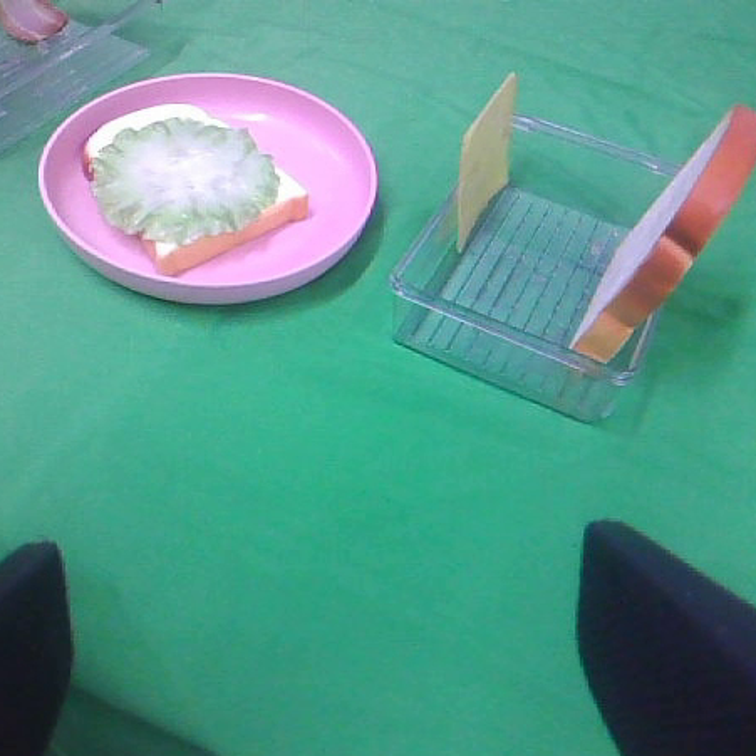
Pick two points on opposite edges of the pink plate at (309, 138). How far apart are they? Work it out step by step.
Physical size ≈ 20.0 cm
Edges: (41, 188), (376, 188)
Size in the image = 376 − 41 = 335 px
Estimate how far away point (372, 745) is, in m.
0.33
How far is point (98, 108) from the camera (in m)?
0.55
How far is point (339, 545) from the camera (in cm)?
38.8
